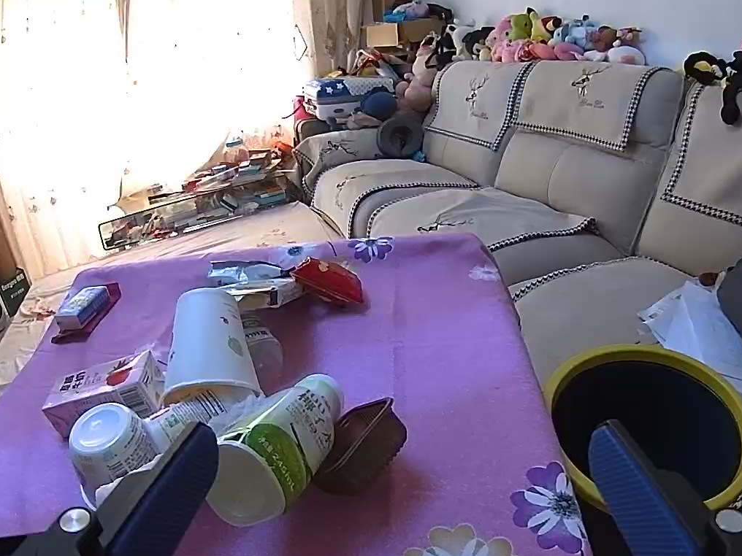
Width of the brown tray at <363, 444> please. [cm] About 4.2 cm.
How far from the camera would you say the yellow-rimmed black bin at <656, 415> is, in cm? About 46.6 cm.
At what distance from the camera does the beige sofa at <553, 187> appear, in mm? About 1481 mm.
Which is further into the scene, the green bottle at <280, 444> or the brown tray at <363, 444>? The brown tray.
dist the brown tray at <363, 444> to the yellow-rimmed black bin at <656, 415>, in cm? About 39.3 cm.
